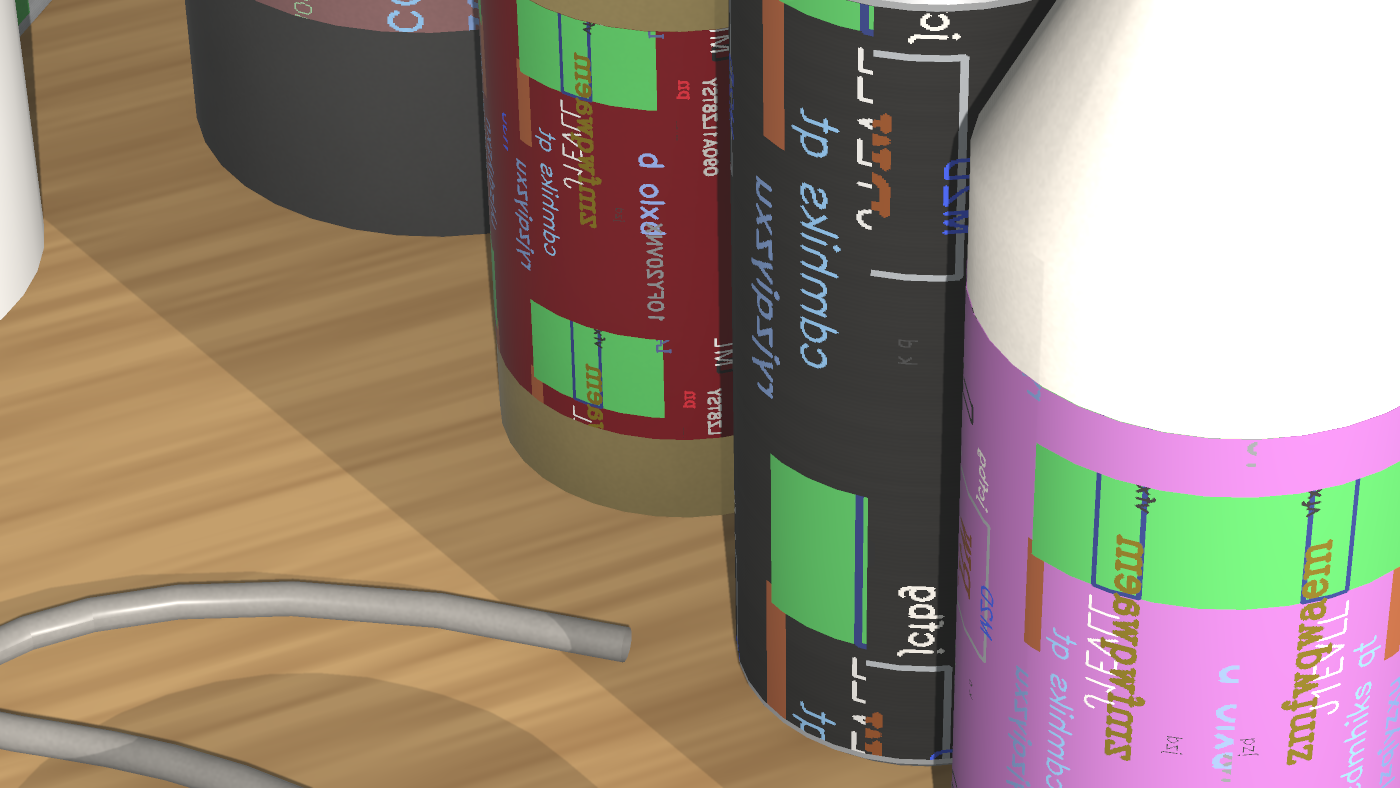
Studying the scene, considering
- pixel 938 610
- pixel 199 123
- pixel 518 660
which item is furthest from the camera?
pixel 199 123

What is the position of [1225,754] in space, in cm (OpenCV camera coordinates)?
(6.4, 4.4, 53.9)

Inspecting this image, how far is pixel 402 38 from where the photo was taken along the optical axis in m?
0.70

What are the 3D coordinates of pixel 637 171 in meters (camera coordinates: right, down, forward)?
(-0.009, -0.032, 0.630)

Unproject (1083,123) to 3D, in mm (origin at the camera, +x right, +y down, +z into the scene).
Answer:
(44, -31, 503)

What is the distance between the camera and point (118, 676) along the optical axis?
0.64 metres

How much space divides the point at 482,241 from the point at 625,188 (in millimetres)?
97

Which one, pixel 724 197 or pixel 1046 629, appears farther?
pixel 724 197

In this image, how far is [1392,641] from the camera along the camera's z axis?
53.8cm

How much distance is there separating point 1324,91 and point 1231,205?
0.054ft

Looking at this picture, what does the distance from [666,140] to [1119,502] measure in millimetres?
130

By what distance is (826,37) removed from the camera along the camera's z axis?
549 millimetres

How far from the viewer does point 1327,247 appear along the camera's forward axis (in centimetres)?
49.7

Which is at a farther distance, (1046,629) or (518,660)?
(518,660)

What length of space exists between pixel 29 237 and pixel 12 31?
36 mm

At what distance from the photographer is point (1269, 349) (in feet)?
1.64

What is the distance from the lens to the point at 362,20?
2.305 ft

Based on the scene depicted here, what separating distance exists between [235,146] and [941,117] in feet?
0.70

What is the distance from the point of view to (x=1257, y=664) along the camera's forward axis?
0.53 m

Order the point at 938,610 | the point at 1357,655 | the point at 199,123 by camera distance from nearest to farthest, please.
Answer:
the point at 1357,655
the point at 938,610
the point at 199,123

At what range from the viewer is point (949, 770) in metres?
0.62

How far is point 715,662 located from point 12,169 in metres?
0.15

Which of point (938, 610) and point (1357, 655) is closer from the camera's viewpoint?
point (1357, 655)
